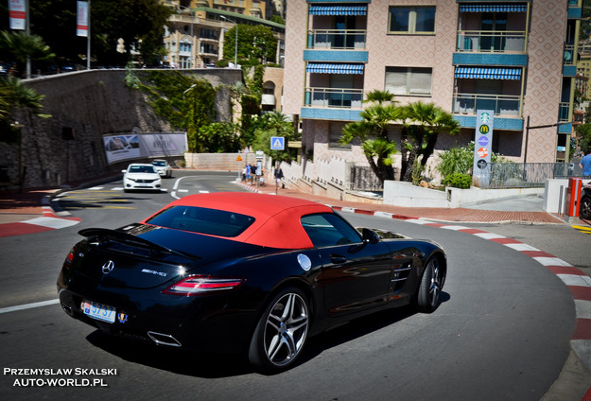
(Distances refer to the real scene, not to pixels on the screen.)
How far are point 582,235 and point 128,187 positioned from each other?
70.8 ft

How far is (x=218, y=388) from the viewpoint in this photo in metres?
4.57

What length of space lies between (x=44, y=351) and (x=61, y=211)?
47.2 feet

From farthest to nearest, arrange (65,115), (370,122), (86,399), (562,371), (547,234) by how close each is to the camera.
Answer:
(65,115) > (370,122) > (547,234) > (562,371) > (86,399)

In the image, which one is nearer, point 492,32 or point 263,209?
point 263,209

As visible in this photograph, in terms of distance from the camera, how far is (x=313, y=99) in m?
37.7

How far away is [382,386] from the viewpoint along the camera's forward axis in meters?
4.86

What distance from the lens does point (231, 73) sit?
7898 cm

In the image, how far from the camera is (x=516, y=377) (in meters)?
5.28

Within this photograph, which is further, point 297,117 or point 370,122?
point 297,117

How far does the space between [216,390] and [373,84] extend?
33.2 m

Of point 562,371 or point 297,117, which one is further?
point 297,117

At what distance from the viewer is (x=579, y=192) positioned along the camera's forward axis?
19.2 metres

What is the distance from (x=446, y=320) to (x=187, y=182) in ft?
127

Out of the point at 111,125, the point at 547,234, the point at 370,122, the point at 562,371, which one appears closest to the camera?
the point at 562,371

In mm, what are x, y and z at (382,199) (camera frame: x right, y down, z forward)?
(4039, -66, 27559)

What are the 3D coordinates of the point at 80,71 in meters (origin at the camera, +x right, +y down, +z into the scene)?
(-16.52, -9.93, 45.68)

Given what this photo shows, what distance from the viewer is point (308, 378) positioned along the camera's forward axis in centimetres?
494

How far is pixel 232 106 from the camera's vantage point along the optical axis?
79.0 m

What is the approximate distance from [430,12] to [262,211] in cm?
3268

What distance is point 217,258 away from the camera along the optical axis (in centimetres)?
477

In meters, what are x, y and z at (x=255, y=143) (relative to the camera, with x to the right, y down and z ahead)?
(-4.86, -7.01, 72.68)

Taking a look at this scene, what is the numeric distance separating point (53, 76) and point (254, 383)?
37.5m
